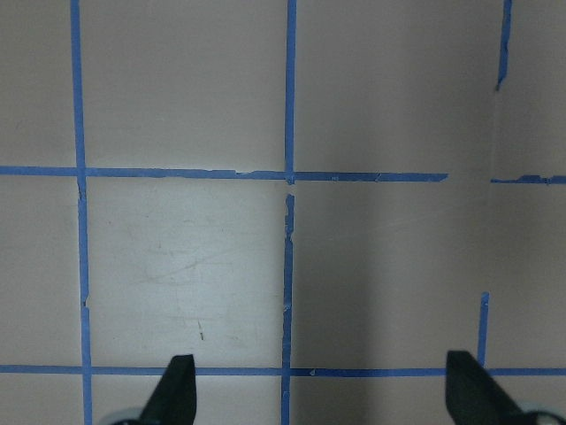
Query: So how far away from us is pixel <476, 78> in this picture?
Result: The camera is 47.1 cm from pixel <476, 78>.
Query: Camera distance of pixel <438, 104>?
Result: Close to 47.3 cm.
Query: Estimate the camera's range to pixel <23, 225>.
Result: Pixel <23, 225> sits about 47.5 cm away.
